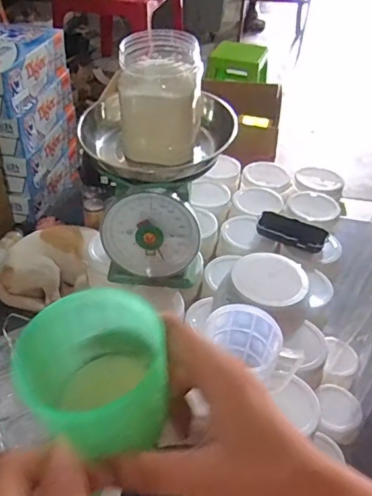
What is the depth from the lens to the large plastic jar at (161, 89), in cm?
58.0
